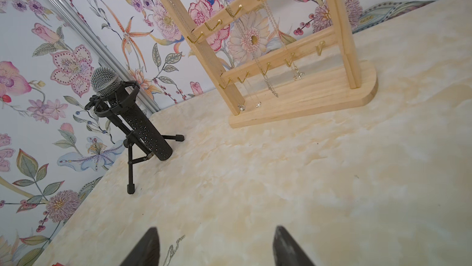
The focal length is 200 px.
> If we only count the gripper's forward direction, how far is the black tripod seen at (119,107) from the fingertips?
About 30.1cm.
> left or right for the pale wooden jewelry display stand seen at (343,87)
Right.
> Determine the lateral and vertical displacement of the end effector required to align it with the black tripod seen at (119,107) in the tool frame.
18.8cm to the left; 6.2cm down.
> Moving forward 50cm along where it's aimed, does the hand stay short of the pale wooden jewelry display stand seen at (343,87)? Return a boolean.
False
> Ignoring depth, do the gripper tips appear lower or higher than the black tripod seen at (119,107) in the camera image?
Lower.
